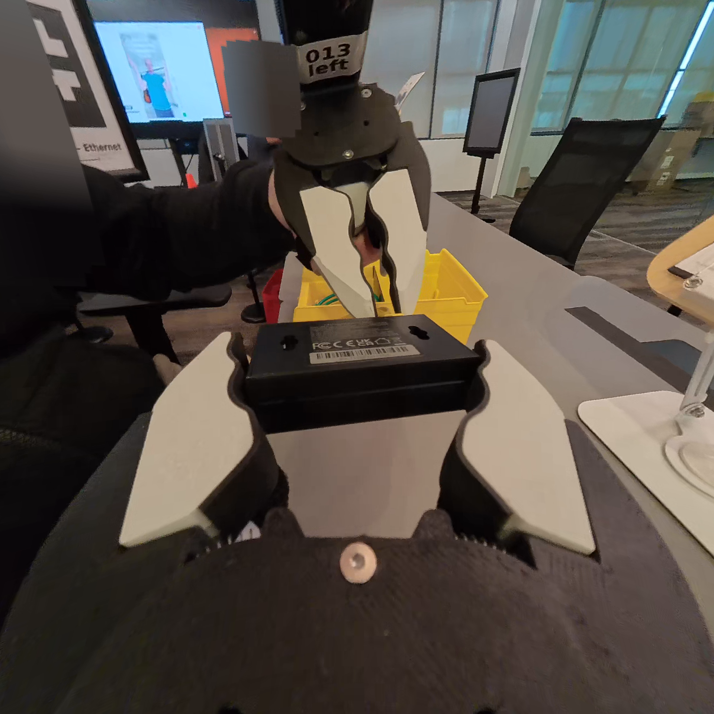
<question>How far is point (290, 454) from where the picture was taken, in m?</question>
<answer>approx. 0.353 metres</answer>
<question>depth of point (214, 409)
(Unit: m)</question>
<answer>approx. 0.083 metres</answer>
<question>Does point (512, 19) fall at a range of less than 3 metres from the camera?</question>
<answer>nope</answer>
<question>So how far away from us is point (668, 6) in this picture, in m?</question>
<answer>approx. 3.713 metres</answer>
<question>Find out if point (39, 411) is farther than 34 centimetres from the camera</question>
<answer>nope</answer>
